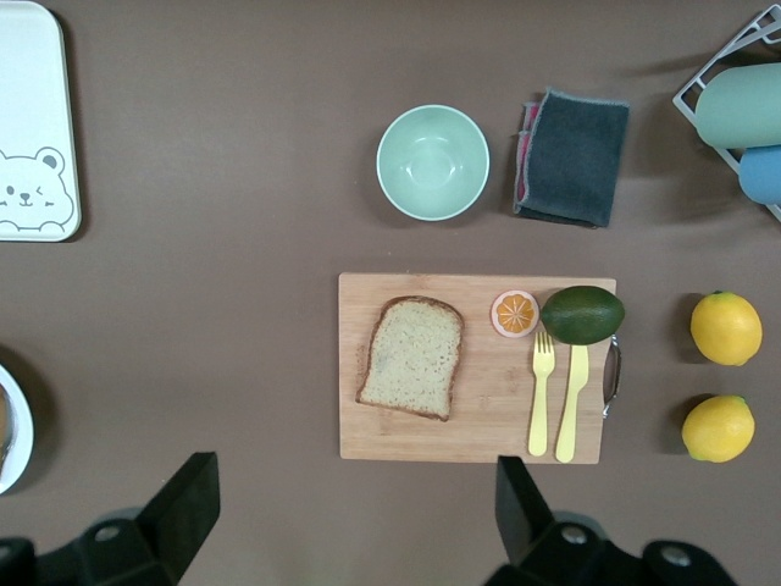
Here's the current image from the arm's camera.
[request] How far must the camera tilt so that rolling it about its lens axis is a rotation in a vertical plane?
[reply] 81 degrees
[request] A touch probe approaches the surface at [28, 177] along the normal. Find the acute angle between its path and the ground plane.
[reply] 90 degrees
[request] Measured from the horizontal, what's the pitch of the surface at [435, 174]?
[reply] 6 degrees
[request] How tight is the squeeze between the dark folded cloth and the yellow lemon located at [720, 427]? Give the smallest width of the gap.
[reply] 24 centimeters
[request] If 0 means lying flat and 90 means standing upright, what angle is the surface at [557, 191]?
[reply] 26 degrees
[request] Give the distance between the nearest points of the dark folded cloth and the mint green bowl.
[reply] 4 centimeters
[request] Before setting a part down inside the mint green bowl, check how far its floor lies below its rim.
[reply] 4 centimeters
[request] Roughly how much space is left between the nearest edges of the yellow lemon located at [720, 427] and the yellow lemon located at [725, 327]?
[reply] 4 centimeters
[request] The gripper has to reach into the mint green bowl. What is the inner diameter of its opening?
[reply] 11 centimeters
